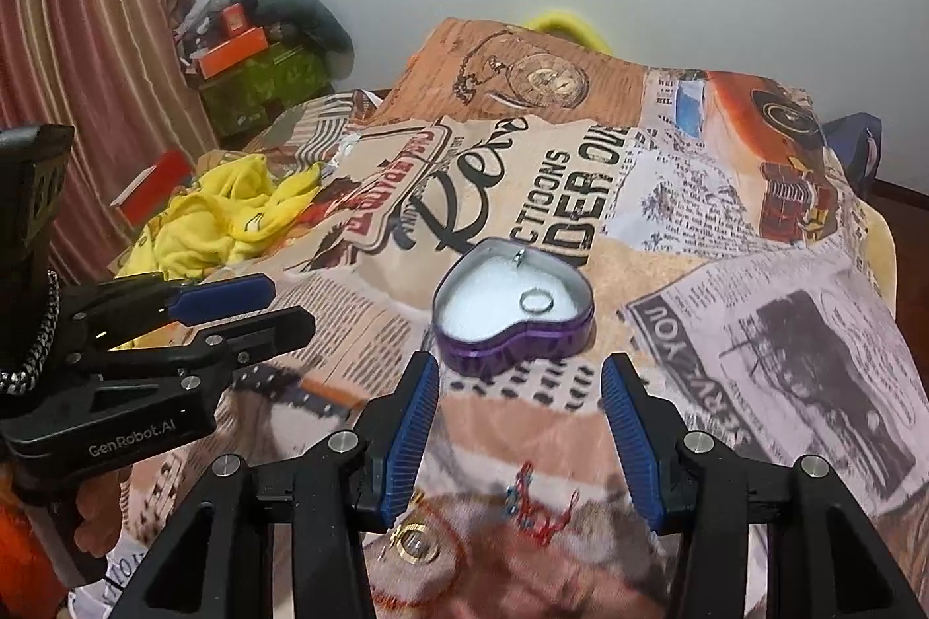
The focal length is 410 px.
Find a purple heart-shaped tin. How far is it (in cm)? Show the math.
Position in the image: (508, 306)
Edges: (432, 322), (587, 282)
Size in pixels = sqrt((587 - 432)^2 + (322 - 282)^2) = 160 px
Actual size: about 10.1 cm
Distance from the camera = focal length * actual size / size in pixels = 410 * 10.1 / 160 = 25.9 cm
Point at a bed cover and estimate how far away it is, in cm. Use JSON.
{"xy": [695, 192], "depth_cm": 36.5}
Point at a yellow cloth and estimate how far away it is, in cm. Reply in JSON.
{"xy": [232, 213], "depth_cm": 52.3}
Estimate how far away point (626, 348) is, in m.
0.256
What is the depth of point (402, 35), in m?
1.411
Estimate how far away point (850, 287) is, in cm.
26.2
